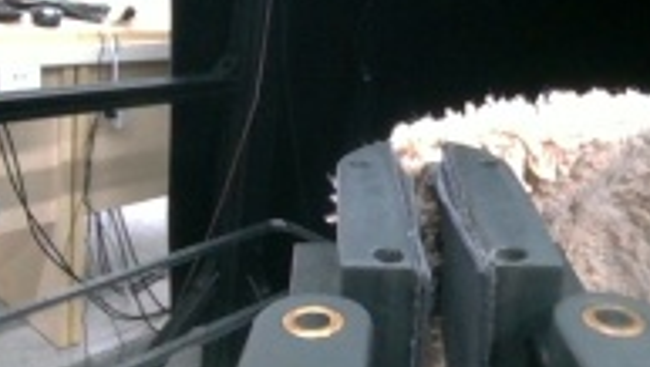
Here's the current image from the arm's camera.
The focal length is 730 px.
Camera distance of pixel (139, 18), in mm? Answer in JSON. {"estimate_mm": 1694}
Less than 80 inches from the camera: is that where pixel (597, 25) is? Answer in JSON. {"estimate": true}
